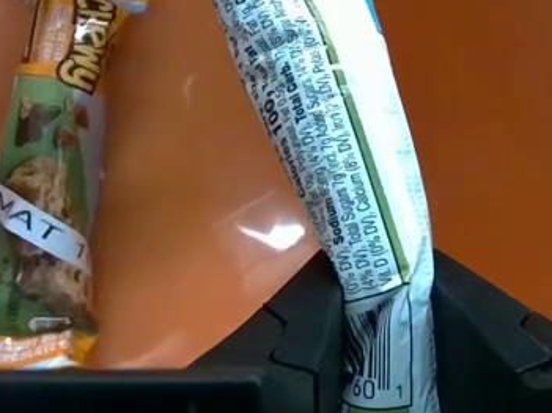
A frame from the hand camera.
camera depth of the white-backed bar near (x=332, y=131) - 0.086 meters
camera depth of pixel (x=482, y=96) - 0.142 meters
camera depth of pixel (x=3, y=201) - 0.154 meters
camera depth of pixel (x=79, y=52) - 0.160 meters
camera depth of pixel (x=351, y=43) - 0.088 meters
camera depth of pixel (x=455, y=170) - 0.162 meters
